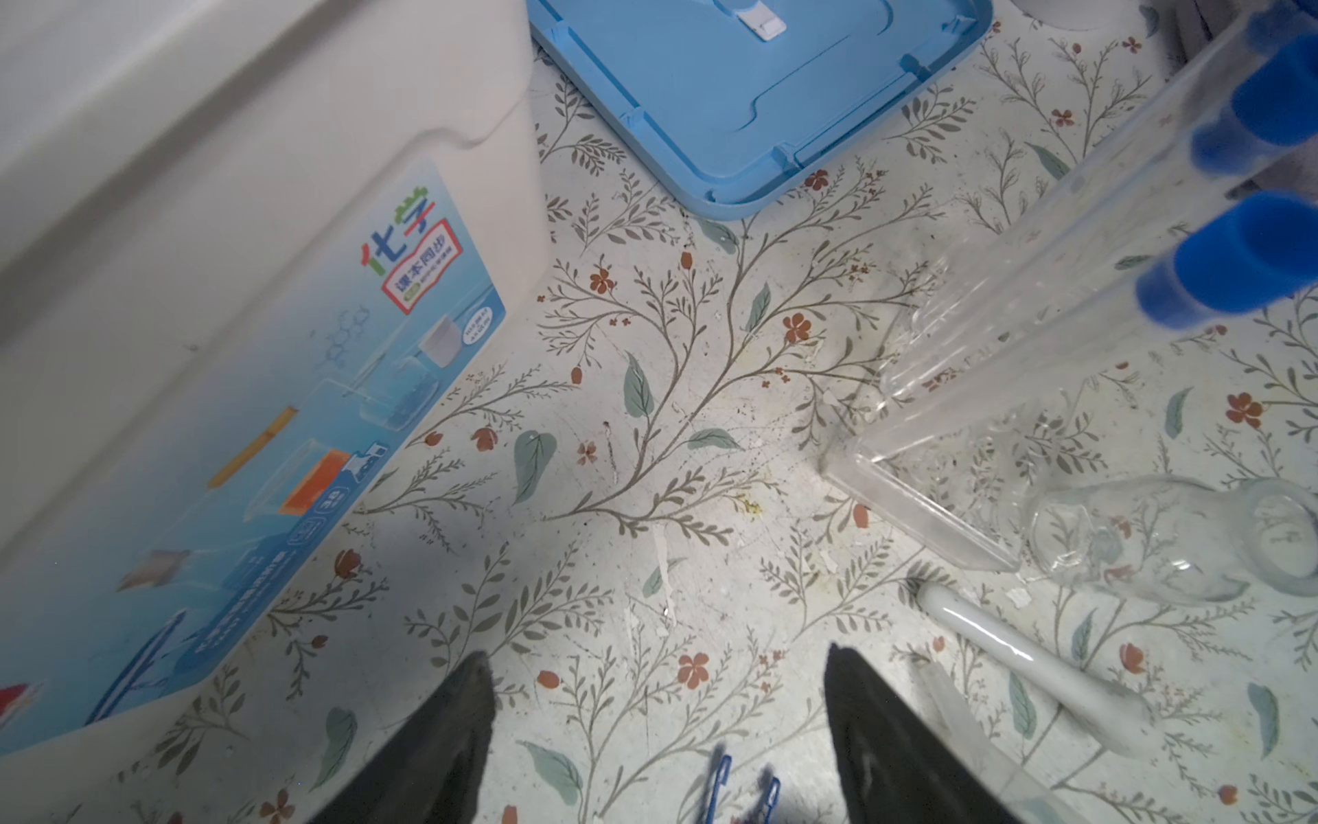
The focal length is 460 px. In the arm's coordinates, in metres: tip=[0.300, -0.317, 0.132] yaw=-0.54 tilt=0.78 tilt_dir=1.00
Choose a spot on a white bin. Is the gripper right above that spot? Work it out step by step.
White bin: at (272, 198)
Spot straight below the gripper: (647, 621)
Gap right in the image ≈ -0.080 m
Gap up in the image ≈ 0.089 m
Image right, in the arm's axes = (cos(yaw), sin(yaw)) = (cos(-0.54), sin(-0.54)) = (0.858, -0.514)
Image up, in the arm's axes = (-sin(yaw), cos(yaw)) = (0.514, 0.858)
Move = gap right × image right + gap up × image up = -0.080 × (0.858, -0.514) + 0.089 × (0.514, 0.858) = (-0.023, 0.117) m
New position = tip + move = (0.300, -0.317) + (-0.023, 0.117) = (0.277, -0.200) m
Distance to move = √((-0.023)² + 0.117²) = 0.119 m
Lined up (within 0.02 m)? 0.119 ≥ 0.02, so no
